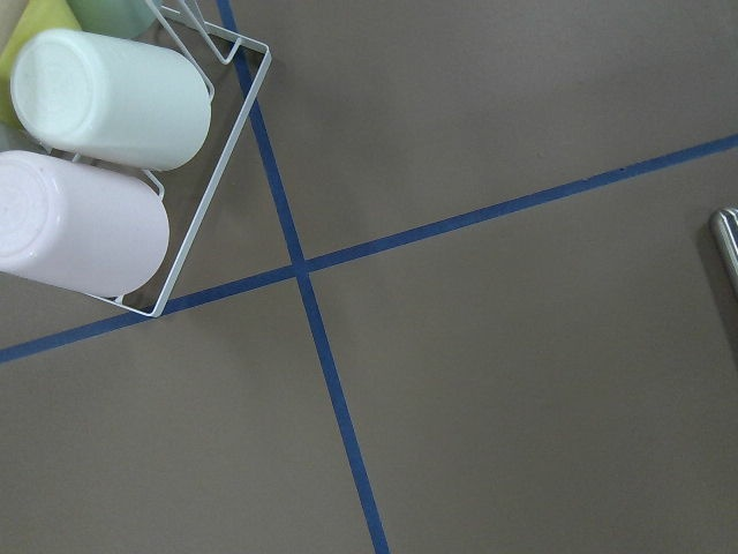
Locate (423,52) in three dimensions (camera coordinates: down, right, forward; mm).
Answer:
(-183, 44, 432)

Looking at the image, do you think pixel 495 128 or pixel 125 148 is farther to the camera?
pixel 495 128

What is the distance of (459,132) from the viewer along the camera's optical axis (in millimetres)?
424

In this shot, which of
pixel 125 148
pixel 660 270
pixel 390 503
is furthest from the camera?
pixel 660 270

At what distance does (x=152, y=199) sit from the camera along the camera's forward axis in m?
0.313

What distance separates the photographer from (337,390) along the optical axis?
39.7 centimetres

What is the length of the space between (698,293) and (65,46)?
1.459 ft

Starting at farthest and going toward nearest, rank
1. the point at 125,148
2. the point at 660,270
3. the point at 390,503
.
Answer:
the point at 660,270, the point at 390,503, the point at 125,148

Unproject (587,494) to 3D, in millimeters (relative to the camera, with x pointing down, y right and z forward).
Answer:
(157, 159, 391)

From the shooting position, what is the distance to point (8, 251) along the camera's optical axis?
0.241 metres

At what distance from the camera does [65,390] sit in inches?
15.40

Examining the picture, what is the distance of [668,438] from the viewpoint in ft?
1.305

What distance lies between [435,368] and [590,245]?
15.4 centimetres

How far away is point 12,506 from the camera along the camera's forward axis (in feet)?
1.247

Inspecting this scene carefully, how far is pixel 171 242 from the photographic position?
1.333ft

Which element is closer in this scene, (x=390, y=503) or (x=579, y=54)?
(x=390, y=503)

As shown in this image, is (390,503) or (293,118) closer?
(390,503)

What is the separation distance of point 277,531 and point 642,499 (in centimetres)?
26.7

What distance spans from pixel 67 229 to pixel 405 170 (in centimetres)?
24.8

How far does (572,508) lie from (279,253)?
28.6 centimetres

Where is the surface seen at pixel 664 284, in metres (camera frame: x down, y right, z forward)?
(0.003, 0.227, 0.412)

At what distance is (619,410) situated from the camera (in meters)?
0.399

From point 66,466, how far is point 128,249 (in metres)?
0.200
